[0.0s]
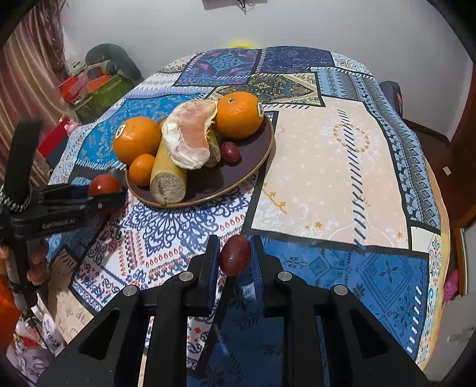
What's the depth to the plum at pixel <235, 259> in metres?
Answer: Approximately 0.110 m.
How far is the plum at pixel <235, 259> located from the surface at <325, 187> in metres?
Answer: It's about 0.118 m.
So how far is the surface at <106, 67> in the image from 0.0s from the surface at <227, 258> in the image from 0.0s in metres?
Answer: I get 1.707 m.
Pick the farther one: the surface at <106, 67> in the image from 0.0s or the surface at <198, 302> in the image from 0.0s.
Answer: The surface at <106, 67> in the image from 0.0s is deeper.
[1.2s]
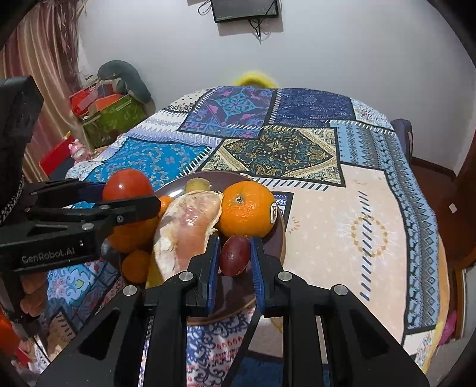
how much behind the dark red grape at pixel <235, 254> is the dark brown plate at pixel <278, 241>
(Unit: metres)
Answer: Close to 0.062 m.
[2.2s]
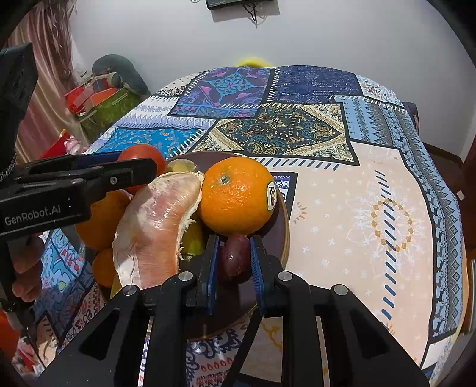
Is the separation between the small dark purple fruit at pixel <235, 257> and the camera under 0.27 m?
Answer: Yes
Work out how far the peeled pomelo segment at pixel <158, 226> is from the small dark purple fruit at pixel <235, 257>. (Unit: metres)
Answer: Straight line: 0.052 m.
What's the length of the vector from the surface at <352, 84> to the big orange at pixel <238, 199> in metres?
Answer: Close to 0.397 m.
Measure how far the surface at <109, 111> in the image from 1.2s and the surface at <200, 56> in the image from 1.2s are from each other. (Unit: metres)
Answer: 0.799 m or so.
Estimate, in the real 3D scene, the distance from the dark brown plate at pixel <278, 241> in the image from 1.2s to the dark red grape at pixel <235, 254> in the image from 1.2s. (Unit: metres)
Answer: Best guess: 0.076 m.
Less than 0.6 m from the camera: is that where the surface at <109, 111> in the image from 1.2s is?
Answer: No
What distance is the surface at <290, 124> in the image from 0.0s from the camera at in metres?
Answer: About 0.228 m.
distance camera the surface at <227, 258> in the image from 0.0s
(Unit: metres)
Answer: That's 0.110 m.
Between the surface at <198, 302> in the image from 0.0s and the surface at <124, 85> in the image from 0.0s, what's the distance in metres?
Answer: 1.756 m or so.
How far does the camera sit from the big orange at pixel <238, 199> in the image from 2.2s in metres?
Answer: Roughly 0.121 m.
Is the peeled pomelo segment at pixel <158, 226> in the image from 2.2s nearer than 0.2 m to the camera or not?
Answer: Yes
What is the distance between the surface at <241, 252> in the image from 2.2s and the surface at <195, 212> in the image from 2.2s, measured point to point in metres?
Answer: 0.043 m
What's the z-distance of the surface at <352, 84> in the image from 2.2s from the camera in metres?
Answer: That's 0.284 m.
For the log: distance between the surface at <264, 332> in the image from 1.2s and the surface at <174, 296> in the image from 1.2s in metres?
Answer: Roughly 0.118 m.
